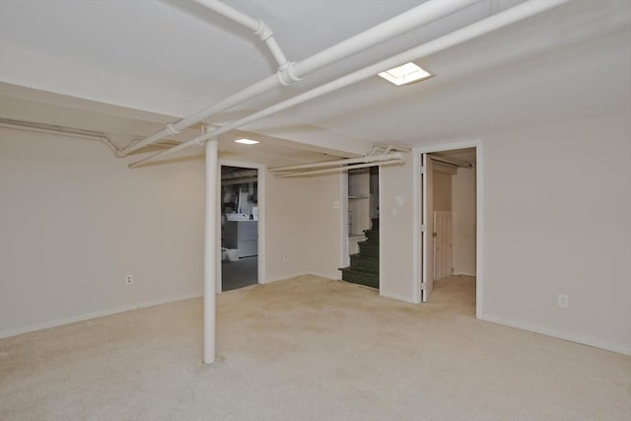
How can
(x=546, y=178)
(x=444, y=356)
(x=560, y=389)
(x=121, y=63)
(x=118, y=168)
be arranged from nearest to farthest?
(x=121, y=63)
(x=560, y=389)
(x=444, y=356)
(x=546, y=178)
(x=118, y=168)

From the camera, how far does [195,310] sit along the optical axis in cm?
398

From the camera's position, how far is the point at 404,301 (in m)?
4.31

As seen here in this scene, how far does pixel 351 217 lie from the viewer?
20.8ft

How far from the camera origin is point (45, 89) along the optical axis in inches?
72.0

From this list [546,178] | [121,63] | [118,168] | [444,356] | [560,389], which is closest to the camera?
[121,63]

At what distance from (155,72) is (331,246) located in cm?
420

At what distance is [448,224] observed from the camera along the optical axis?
5867mm

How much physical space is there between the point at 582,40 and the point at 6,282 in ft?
16.2

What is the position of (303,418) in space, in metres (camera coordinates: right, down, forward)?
(-0.08, 1.27, 1.95)

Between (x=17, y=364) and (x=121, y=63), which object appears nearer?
(x=121, y=63)

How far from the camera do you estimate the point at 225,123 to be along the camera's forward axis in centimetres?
266

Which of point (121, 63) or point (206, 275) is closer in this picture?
point (121, 63)

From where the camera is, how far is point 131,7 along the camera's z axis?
1.33 m

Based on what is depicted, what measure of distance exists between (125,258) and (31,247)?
91 cm

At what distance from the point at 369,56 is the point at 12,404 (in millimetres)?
3121

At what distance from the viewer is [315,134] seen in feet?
10.8

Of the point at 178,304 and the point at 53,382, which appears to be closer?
the point at 53,382

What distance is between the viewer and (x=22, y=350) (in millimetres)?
2846

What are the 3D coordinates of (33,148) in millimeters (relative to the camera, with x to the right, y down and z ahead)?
(-2929, -644, 3305)

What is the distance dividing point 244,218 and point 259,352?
6.51 m

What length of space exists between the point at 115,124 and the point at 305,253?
3822mm

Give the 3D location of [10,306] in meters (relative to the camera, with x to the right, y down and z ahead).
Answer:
(-3.05, 0.96, 3.19)
